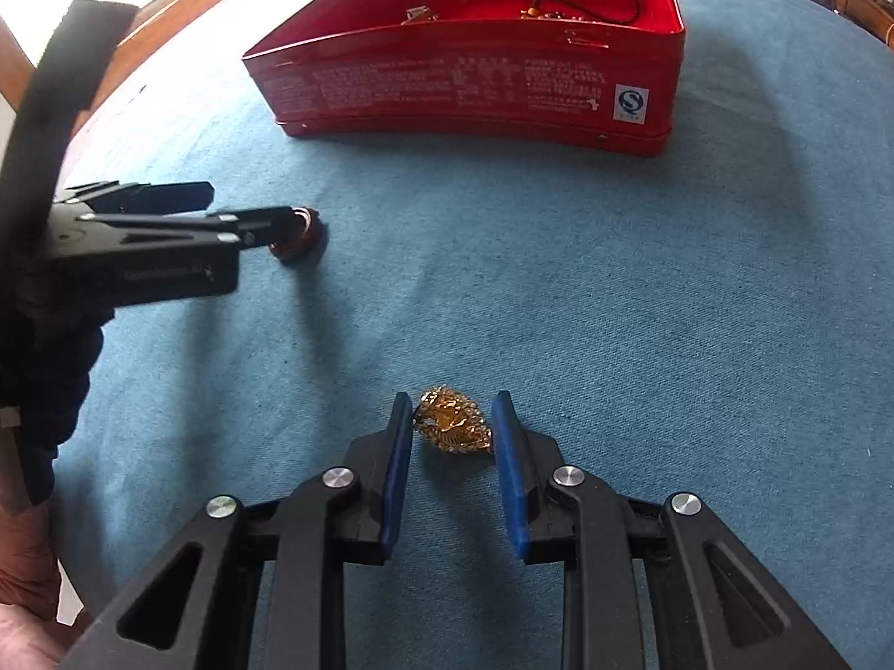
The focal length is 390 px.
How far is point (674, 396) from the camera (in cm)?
11.7
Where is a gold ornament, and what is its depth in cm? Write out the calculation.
Position in the image: (455, 423)
Edge pixels: (453, 389), (453, 454)
Apparent size = 454 - 389 = 65 px
Physical size ≈ 2.2 cm
Depth = focal length * physical size / apparent size = 390 * 2.2 / 65 = 13.2 cm
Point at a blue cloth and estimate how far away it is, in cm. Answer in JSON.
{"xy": [643, 314], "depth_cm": 13.3}
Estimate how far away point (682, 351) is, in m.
0.123
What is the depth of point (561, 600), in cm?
9.5
